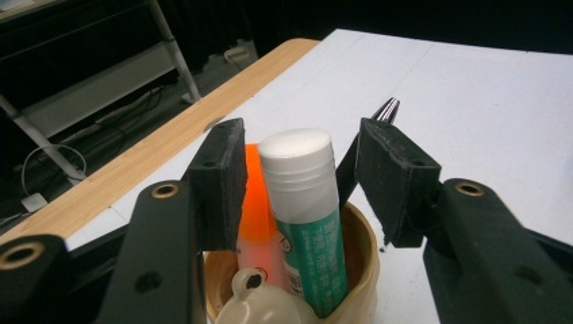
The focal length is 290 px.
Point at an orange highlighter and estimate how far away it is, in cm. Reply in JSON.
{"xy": [260, 253], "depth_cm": 11.1}
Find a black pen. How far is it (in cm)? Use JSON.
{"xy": [384, 115], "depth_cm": 10.7}
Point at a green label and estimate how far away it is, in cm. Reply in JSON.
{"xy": [311, 245], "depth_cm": 10.3}
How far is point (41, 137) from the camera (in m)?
1.227
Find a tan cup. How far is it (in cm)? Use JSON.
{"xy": [354, 311], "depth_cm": 11.0}
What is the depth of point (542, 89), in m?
0.283
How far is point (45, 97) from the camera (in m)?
1.242
